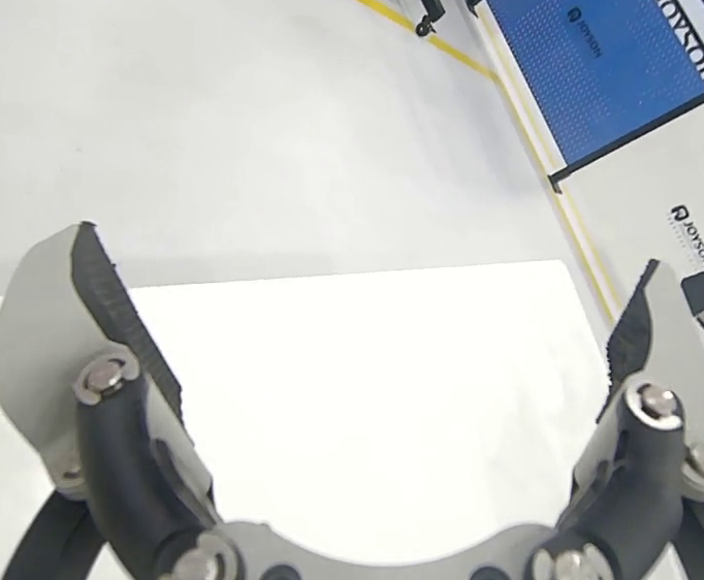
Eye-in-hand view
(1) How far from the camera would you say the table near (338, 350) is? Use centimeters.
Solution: Close to 39.1 cm.
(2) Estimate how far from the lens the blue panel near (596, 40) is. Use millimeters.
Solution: Maybe 2952 mm.
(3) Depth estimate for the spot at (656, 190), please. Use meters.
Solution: It's 2.845 m away.
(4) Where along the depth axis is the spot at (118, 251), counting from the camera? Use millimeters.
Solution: Its depth is about 959 mm.
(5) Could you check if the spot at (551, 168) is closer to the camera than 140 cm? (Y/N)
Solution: N
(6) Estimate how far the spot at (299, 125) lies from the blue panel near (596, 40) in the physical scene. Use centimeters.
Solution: ~254.1 cm
